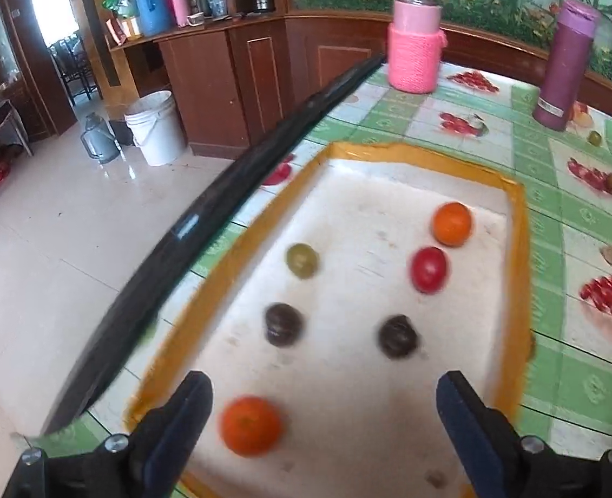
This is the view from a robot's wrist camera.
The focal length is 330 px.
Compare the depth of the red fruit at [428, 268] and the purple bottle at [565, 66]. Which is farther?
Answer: Between the red fruit at [428, 268] and the purple bottle at [565, 66], the object deeper in the scene is the purple bottle.
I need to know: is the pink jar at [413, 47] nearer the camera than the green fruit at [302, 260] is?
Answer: Nope
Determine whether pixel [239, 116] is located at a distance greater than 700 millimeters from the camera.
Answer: Yep
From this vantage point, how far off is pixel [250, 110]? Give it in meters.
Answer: In this image, the depth of pixel [250, 110] is roughly 1.444 meters.
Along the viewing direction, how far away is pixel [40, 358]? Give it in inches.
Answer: Pixel [40, 358] lies at roughly 40.5 inches from the camera.
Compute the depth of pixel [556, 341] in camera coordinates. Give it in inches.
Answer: The camera is separated from pixel [556, 341] by 7.4 inches.
